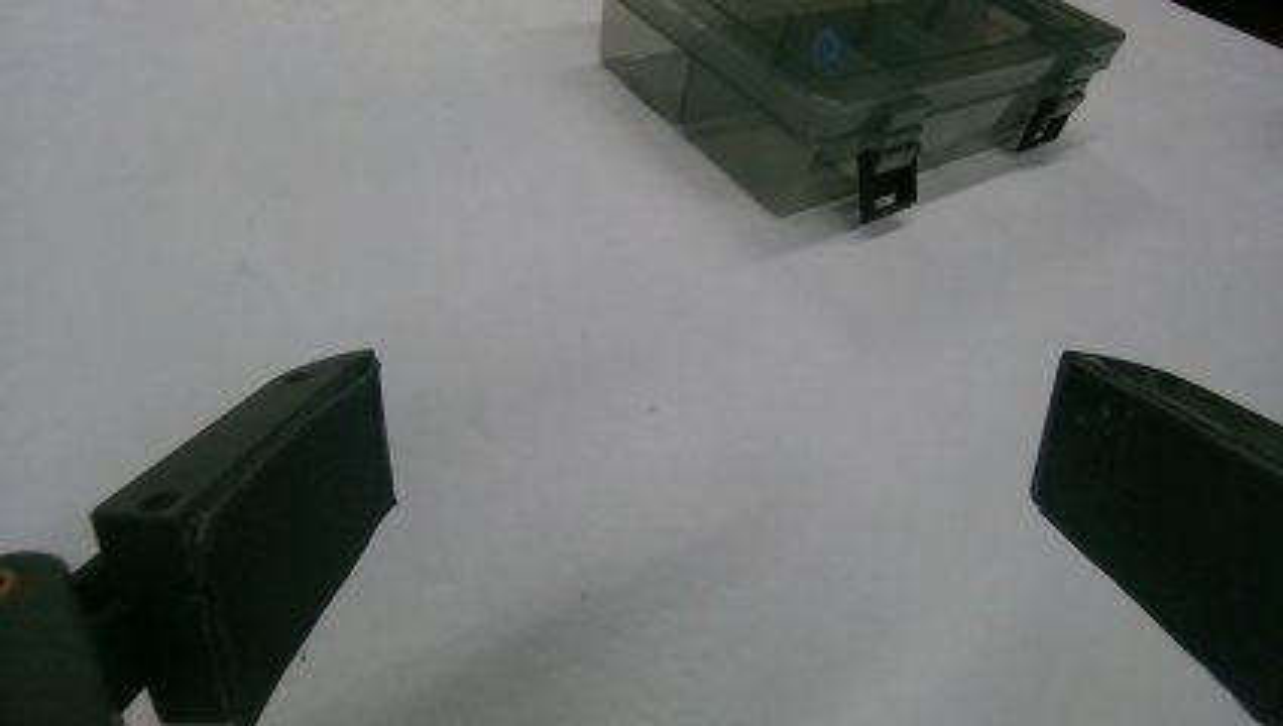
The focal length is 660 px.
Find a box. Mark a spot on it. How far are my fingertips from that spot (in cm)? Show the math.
Where the fingertips would meet: at (700, 374), depth ≈ 11.2 cm
Box: at (836, 95), depth ≈ 20.7 cm
Forward = object depth - fingertip depth = 20.7 - 11.2 = 9.5 cm
Right of the fingertips ≈ 5.2 cm
Down from the fingertips ≈ -8.7 cm
Distance = √(forward² + right² + down²) = √(9.5² + 5.2² + (-8.7)²) = 13.9 cm
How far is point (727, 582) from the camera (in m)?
0.148
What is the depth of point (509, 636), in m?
0.133
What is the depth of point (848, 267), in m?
0.228
